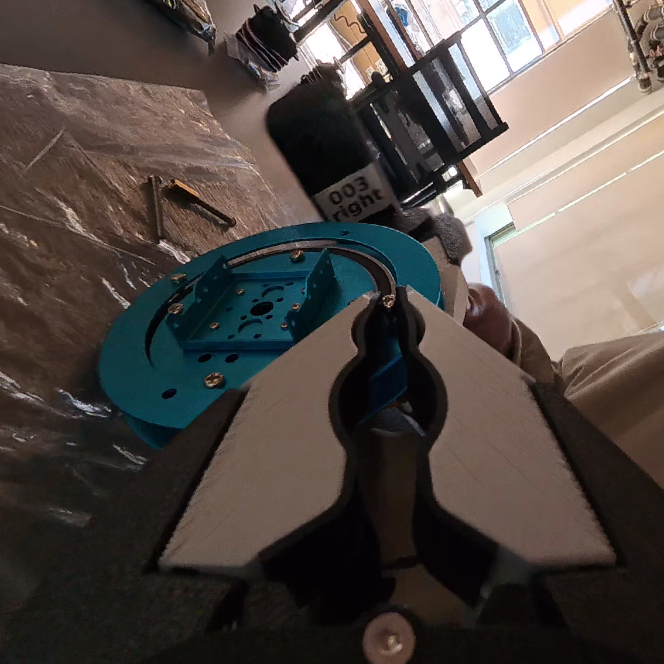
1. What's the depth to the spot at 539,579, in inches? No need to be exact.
Approx. 2 inches.
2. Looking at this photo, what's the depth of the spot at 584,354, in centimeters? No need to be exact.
Approx. 35 centimeters.
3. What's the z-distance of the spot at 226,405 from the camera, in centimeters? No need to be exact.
Approx. 9 centimeters.
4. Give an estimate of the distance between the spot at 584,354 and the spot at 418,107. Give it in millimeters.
Approx. 2010 millimeters.
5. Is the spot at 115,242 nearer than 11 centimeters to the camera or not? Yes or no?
No.
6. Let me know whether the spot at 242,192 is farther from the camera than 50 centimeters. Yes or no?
No.
